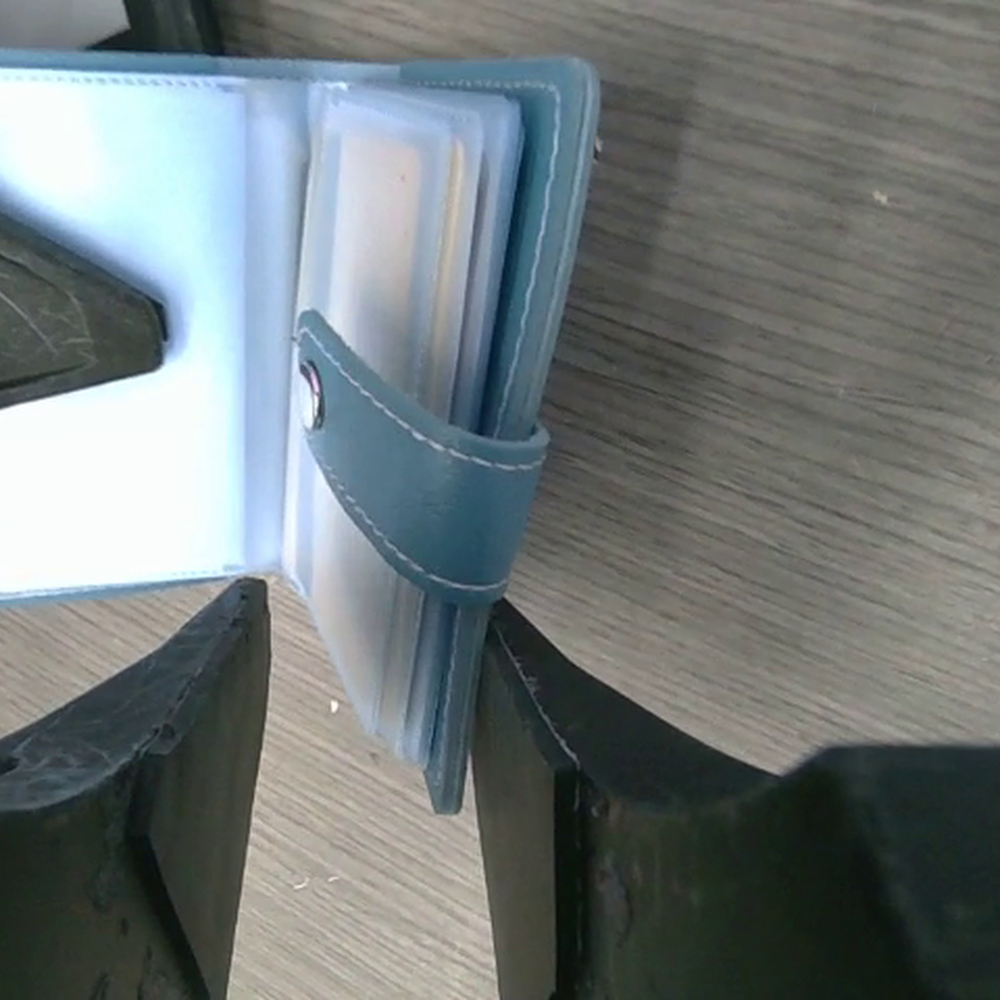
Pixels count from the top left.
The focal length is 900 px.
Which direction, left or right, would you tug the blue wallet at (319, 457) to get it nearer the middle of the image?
right

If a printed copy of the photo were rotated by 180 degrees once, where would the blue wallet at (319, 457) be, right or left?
right

